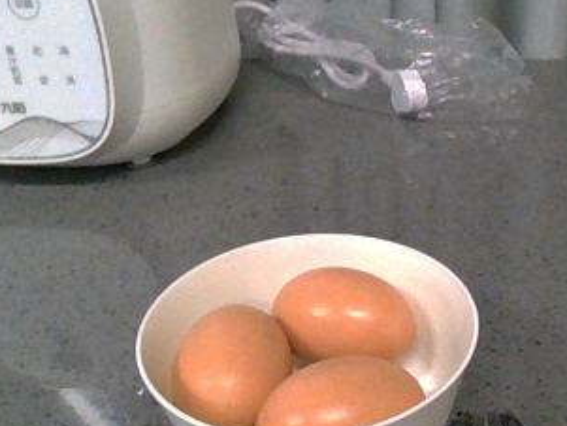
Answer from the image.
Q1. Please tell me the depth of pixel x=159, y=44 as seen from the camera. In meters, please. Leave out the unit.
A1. 0.456

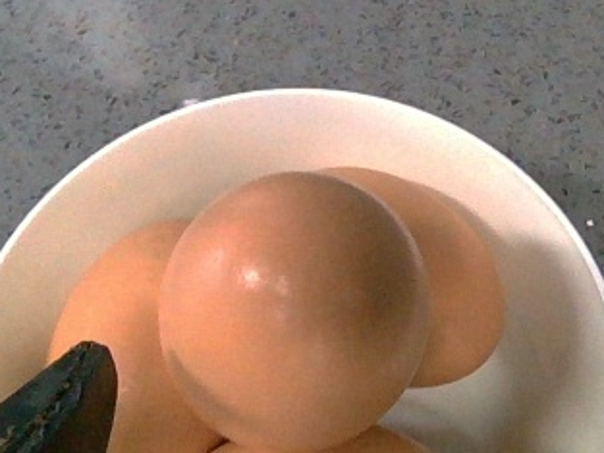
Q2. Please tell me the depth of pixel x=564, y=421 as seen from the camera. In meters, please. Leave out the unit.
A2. 0.140

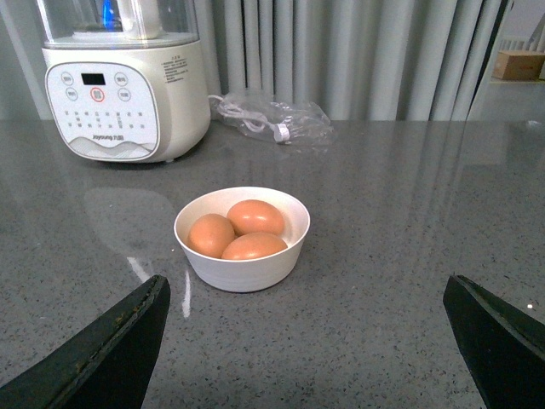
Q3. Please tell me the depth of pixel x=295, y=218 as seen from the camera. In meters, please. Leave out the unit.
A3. 0.320

